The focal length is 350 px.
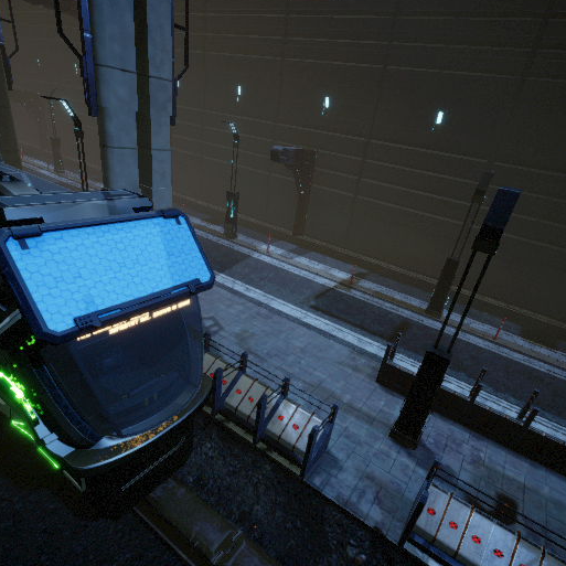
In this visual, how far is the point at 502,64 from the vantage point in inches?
587

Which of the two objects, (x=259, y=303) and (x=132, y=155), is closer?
(x=132, y=155)

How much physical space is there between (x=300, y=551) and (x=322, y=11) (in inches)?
875

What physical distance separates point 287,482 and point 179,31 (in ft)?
90.0

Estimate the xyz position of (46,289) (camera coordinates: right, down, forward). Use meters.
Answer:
(-2.60, 0.09, 3.99)

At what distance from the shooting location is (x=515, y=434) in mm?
7935

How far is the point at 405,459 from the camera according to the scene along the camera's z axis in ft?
24.2

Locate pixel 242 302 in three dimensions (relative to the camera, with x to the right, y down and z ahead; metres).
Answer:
(-1.49, 0.79, 13.05)

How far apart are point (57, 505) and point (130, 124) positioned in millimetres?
9290

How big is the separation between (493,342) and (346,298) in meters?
5.78

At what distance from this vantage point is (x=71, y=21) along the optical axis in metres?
29.9

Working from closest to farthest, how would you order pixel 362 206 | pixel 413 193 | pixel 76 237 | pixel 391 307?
pixel 76 237 < pixel 391 307 < pixel 413 193 < pixel 362 206

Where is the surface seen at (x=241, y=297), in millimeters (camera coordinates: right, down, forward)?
(-1571, 602, 13449)

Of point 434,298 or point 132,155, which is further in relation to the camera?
point 434,298

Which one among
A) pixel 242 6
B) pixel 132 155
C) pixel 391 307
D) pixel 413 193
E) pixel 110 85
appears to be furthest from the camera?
pixel 242 6

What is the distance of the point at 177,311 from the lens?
6273mm

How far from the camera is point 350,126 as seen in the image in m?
19.3

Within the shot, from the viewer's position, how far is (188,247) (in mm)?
5601

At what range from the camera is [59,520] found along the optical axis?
6412 mm

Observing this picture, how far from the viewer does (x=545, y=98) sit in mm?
14336

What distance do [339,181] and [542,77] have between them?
952 centimetres

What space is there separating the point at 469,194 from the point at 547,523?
13.9 m
